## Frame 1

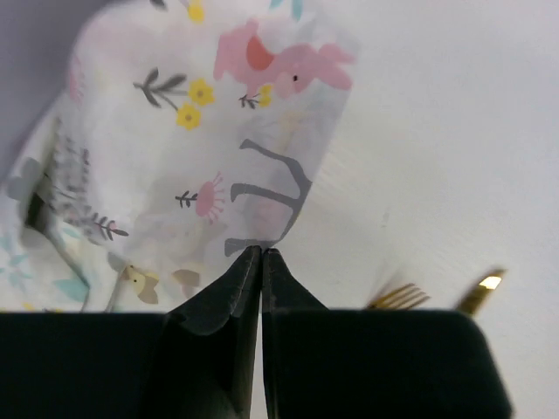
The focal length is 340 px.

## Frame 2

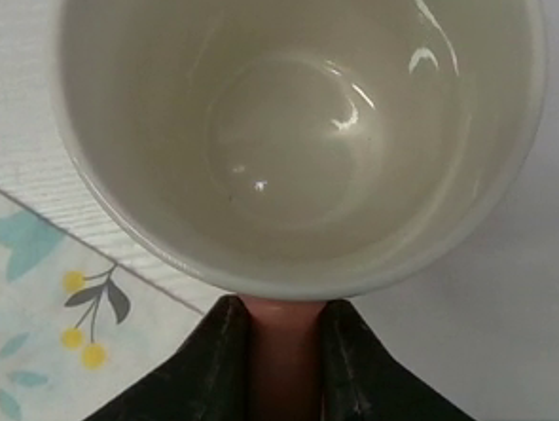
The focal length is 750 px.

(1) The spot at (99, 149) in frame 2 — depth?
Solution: About 12.8 cm from the camera.
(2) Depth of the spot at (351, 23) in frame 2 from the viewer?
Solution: Looks like 16.0 cm.
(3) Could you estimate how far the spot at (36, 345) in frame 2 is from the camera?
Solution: Depth: 24.0 cm.
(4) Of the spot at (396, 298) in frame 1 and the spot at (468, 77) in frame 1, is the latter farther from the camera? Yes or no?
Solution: No
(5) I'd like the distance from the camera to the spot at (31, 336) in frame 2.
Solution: Somewhere near 24.0 cm.
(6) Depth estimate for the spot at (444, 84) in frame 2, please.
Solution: That's 14.6 cm.
